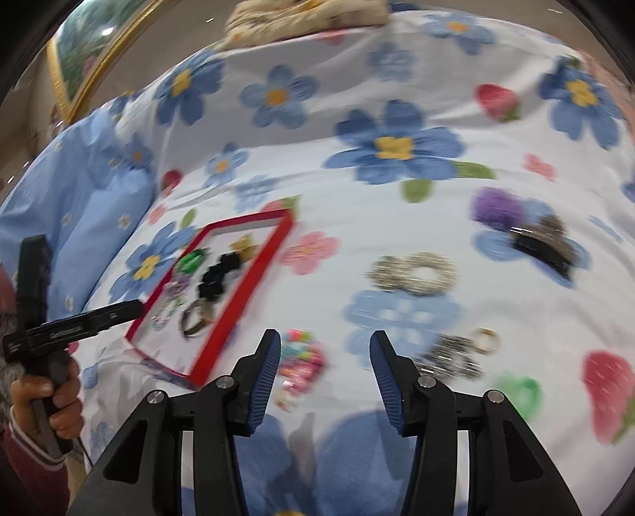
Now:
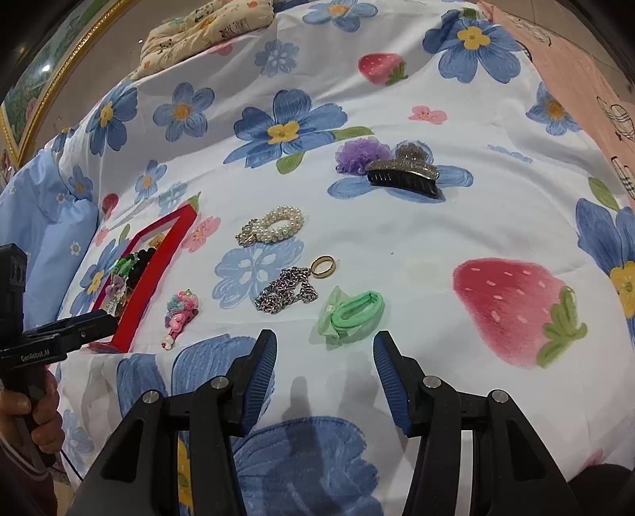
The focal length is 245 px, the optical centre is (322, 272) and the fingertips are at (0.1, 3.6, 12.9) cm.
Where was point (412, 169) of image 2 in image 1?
[557, 246]
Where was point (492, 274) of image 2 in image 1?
[603, 368]
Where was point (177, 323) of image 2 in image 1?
[301, 379]
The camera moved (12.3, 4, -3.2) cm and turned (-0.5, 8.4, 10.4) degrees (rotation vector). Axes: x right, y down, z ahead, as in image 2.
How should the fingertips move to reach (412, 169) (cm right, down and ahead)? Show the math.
In image 1: (557, 246)
Lens distortion: too large to triangulate
Depth by eye ≈ 24.3 cm
Right of the camera ≈ 10.0 cm
Down from the camera ≈ -11.5 cm
Offset = (right, down, depth) - fingertips = (10.0, -11.5, 24.3) - (0.1, 3.6, 12.9) = (9.9, -15.1, 11.4) cm
Between the fingers? no
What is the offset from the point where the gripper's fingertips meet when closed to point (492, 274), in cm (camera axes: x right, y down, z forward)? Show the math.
In image 1: (603, 368)
Lens distortion: too large to triangulate
Depth by eye ≈ 16.3 cm
Right of the camera ≈ 13.7 cm
Down from the camera ≈ 0.2 cm
Offset = (right, down, depth) - fingertips = (13.7, 0.2, 16.3) - (0.1, 3.6, 12.9) = (13.6, -3.4, 3.4) cm
Between the fingers? no
